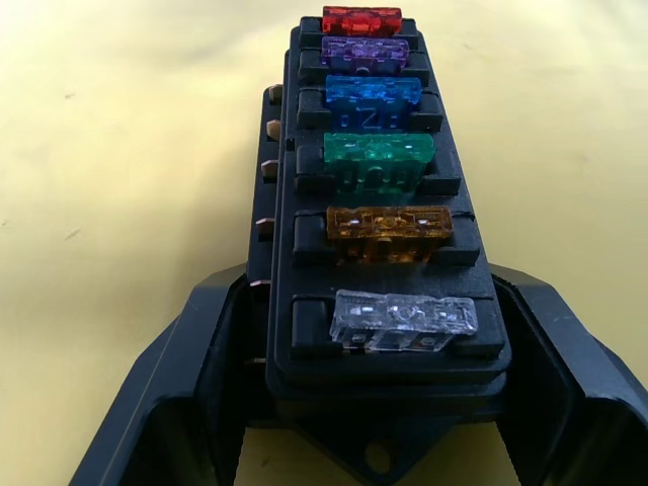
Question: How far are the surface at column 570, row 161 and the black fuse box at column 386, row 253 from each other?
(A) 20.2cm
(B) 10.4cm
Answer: B

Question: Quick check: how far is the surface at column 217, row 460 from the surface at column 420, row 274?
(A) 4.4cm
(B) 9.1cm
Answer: A

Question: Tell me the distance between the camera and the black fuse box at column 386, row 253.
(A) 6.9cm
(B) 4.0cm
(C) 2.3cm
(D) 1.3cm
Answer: A

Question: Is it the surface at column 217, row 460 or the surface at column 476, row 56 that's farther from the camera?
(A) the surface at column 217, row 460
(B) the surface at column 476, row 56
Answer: B

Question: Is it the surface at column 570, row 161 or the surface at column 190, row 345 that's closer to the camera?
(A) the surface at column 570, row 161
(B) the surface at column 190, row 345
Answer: B

